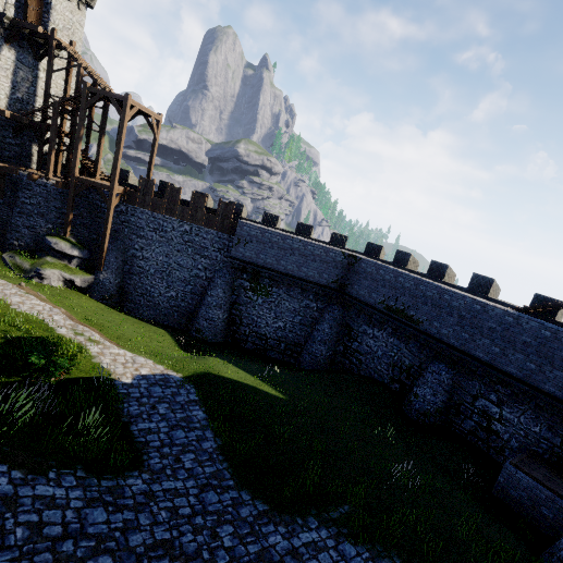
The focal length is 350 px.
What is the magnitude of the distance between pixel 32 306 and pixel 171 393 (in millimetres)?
9700

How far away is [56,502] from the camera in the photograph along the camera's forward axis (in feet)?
24.7

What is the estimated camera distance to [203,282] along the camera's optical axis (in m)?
25.9

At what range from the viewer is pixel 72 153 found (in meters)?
27.6

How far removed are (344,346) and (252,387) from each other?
30.1 feet

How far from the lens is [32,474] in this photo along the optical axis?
7.90m

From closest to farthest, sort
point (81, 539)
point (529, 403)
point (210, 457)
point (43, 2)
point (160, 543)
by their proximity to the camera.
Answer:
1. point (81, 539)
2. point (160, 543)
3. point (210, 457)
4. point (529, 403)
5. point (43, 2)

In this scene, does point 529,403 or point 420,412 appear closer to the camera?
point 529,403

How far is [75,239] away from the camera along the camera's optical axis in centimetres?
2656

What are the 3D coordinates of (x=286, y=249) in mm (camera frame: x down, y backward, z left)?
(-2079, -23864, -458)

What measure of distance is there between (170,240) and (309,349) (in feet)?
41.8

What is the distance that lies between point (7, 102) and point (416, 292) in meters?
31.5

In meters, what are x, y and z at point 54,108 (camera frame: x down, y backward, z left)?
(-11.68, -25.44, 15.28)

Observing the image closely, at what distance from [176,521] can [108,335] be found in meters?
12.9

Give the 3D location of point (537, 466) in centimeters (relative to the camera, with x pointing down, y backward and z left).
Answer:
(733, -1276, -1013)

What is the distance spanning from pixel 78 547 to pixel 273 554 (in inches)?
166

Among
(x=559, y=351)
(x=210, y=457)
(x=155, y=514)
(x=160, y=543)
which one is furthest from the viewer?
(x=559, y=351)

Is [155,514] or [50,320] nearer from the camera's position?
[155,514]

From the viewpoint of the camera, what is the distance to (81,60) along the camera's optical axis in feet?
88.8

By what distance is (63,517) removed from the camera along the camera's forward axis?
23.9 ft

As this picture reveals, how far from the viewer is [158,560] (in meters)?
7.22

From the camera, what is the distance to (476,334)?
52.1ft
